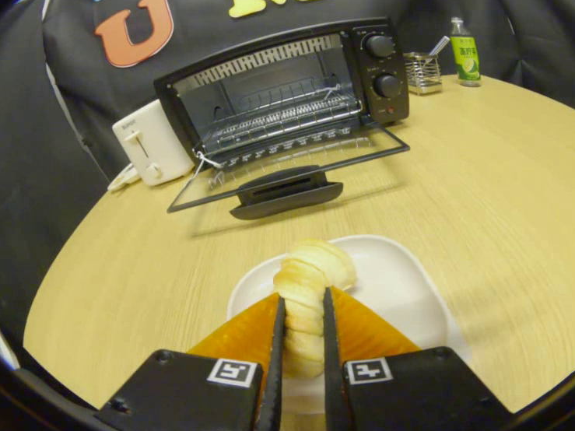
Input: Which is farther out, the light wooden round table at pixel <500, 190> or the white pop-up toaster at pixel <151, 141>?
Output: The white pop-up toaster
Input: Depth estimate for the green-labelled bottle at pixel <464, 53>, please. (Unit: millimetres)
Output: 333 millimetres
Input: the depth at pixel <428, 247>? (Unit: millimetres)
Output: 175 millimetres
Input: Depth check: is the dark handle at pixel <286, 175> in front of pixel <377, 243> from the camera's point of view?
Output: No
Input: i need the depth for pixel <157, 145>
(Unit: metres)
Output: 0.374 metres
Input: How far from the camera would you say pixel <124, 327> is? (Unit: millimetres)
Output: 197 millimetres
